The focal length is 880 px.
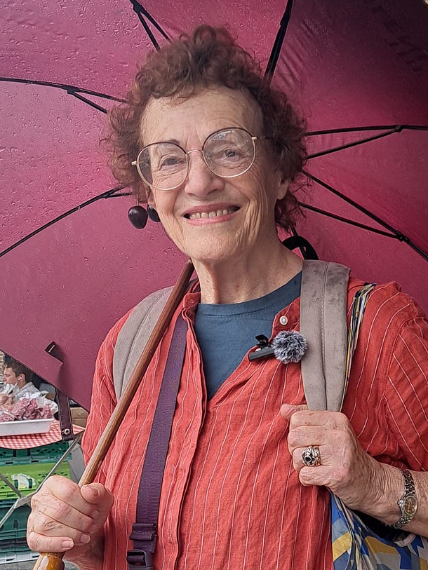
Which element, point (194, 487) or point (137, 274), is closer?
point (194, 487)

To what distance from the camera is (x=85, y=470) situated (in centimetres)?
154

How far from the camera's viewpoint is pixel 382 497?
125cm

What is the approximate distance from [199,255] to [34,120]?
0.72 metres

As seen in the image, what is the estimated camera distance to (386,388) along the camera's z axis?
4.51 feet

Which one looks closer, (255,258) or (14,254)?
(255,258)

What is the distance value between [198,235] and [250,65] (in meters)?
0.32

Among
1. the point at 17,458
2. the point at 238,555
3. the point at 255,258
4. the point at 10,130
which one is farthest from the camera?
the point at 17,458

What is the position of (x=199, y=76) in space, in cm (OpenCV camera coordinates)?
(-2, -36, 158)

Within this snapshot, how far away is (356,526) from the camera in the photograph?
4.15 feet

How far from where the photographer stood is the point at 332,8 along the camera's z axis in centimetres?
162

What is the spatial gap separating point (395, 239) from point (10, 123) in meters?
0.90

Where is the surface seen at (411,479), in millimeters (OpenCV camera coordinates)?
(299, 294, 1299)

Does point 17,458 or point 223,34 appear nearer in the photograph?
point 223,34

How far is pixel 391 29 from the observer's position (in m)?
1.66

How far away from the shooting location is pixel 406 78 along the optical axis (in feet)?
5.68

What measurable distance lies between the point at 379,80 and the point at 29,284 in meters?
0.99

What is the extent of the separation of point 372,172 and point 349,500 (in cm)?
88

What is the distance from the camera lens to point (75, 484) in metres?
1.47

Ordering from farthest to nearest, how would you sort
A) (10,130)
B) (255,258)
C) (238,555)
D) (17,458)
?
(17,458) > (10,130) > (255,258) > (238,555)

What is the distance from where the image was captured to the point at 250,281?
1.59 metres

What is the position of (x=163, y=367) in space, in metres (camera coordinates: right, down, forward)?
(-0.09, 0.15, 1.59)

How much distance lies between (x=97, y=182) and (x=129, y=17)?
421 millimetres
